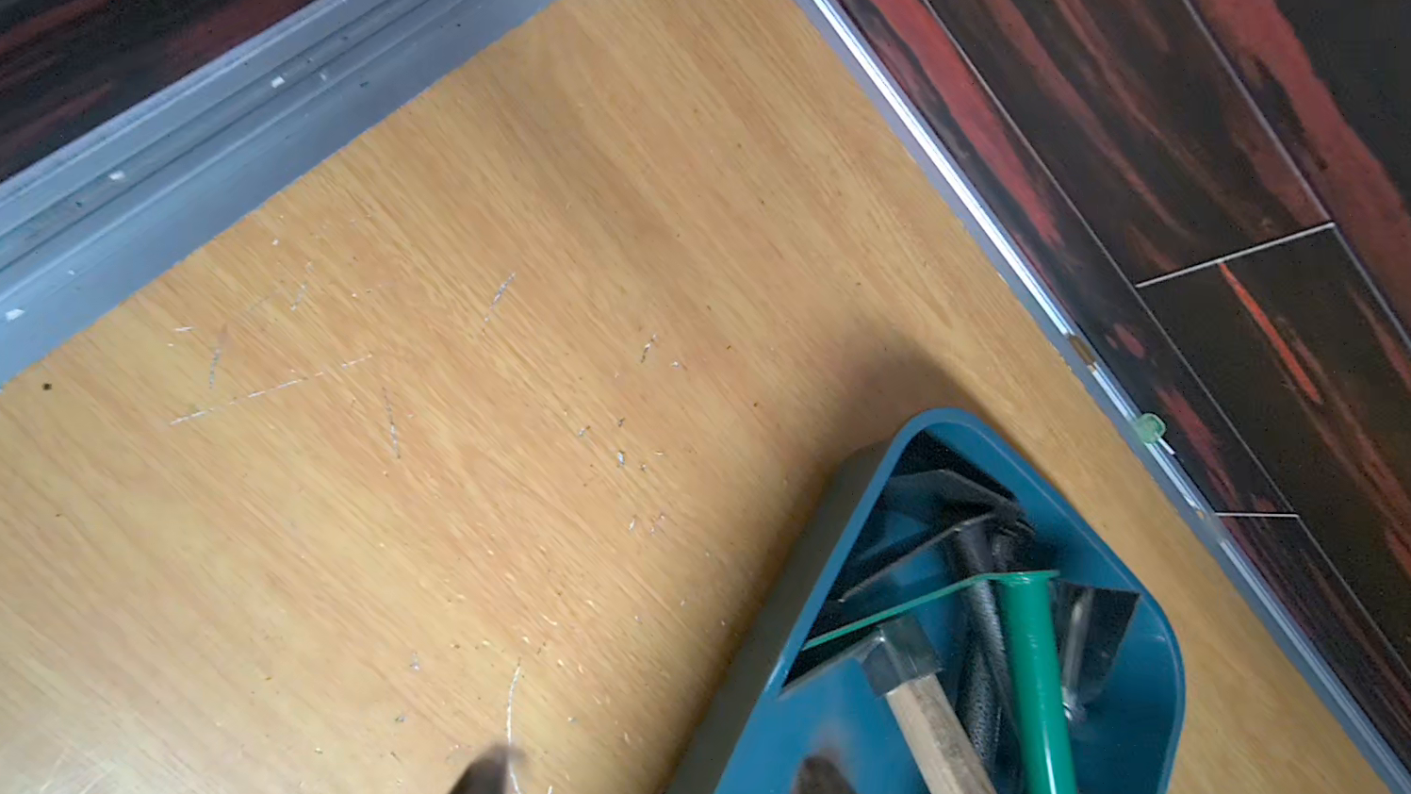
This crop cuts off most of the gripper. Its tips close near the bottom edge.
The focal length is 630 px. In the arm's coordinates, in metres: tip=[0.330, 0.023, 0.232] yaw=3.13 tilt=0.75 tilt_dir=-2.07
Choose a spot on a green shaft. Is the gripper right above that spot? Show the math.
Green shaft: pixel (1021, 586)
Where the gripper would land: (442, 627)
Error right in the image ≈ 0.276 m
Error up in the image ≈ 0.014 m
Image right, in the arm's axes = (cos(yaw), sin(yaw)) = (cos(3.13), sin(3.13)) = (-1.000, 0.012)
Image up, in the arm's axes = (-sin(yaw), cos(yaw)) = (-0.012, -1.000)
Move = error right · image right + error up · image up = 0.276 · (-1.000, 0.012) + 0.014 · (-0.012, -1.000) = (-0.276, -0.011) m
Target = tip + move = (0.330, 0.023) + (-0.276, -0.011) = (0.054, 0.012) m
Length of the move = √((-0.276)² + (-0.011)²) = 0.276 m
Lined up (within 0.02 m)? 0.276 ≥ 0.02, so no
